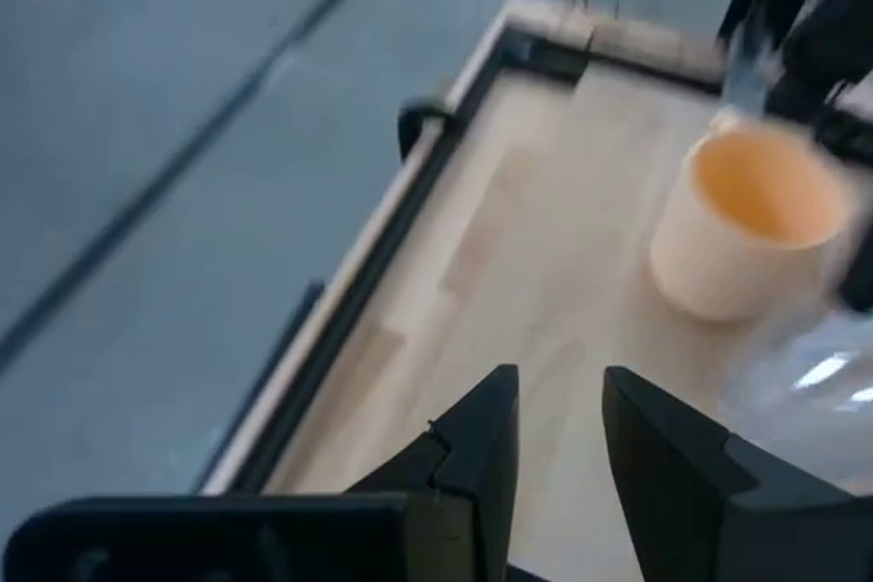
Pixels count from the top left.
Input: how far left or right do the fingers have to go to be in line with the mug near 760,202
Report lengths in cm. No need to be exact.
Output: 13 cm to the right to line up with the mug near 760,202.
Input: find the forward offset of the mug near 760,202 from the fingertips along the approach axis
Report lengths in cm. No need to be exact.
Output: 21 cm or so.
